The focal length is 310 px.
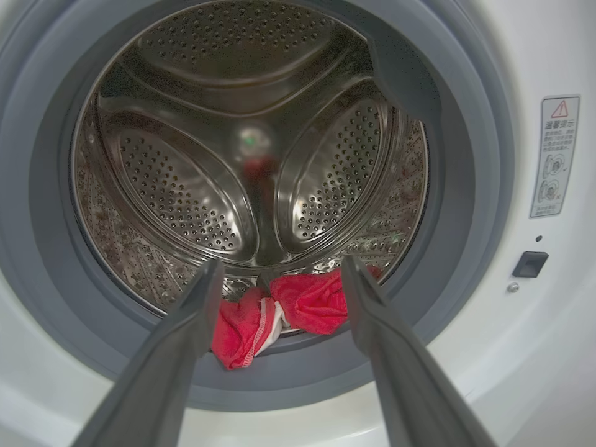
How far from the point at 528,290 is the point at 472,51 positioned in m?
0.194

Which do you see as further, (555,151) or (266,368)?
(266,368)

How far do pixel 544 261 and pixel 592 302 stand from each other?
57 mm

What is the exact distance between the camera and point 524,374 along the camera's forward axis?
27.1cm

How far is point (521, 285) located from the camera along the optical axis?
245mm

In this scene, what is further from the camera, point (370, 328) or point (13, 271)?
point (13, 271)

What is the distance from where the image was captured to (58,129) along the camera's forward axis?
6.27 inches

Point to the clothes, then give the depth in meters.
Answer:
[312,300], 0.313 meters

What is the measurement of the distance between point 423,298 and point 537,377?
0.141 metres

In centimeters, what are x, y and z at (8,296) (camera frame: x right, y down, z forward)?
(-18.7, 4.8, 18.0)

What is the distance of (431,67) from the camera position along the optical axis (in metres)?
0.159

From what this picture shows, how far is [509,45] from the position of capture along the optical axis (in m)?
0.158

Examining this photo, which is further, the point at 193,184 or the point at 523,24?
the point at 193,184

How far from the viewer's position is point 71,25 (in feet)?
0.394

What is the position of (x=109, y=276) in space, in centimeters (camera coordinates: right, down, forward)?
(-17.3, 4.9, 26.7)

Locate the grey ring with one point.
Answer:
[461,249]

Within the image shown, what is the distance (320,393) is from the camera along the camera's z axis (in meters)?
0.272

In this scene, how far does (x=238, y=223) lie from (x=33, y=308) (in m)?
0.369

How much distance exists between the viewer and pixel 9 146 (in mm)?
139
